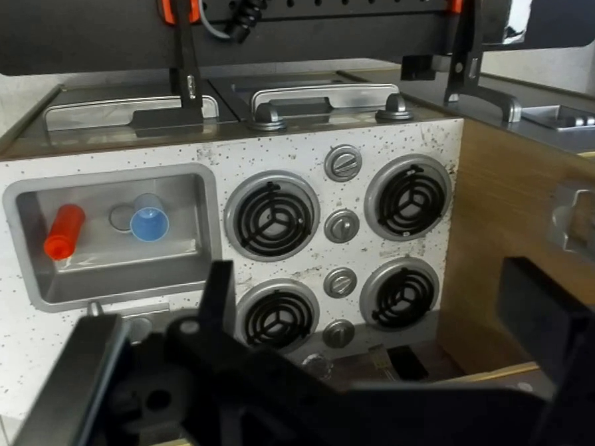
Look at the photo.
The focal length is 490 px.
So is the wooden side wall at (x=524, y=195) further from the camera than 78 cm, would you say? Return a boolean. False
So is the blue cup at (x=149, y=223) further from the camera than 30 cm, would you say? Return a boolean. True
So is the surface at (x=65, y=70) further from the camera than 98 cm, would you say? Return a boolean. False
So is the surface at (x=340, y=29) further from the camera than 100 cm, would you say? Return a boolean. False
